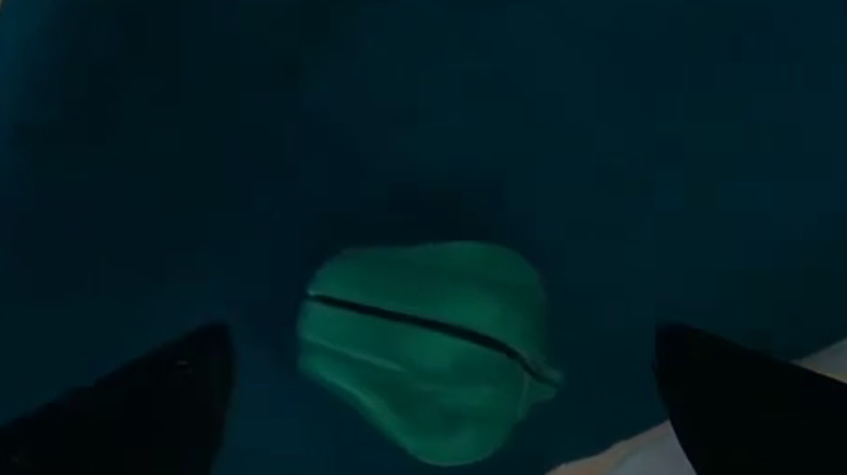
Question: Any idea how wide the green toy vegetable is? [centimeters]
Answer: My estimate is 5.3 cm.

